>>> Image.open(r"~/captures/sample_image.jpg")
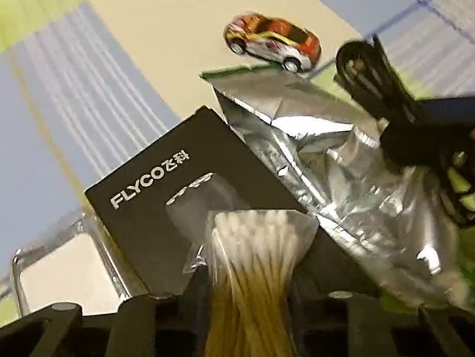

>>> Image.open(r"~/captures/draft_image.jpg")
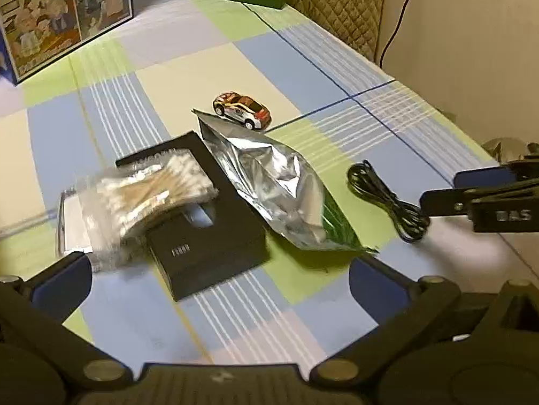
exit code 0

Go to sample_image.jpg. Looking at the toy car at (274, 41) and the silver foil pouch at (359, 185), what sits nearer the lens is the silver foil pouch.
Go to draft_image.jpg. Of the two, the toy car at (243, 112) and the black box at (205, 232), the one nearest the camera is the black box.
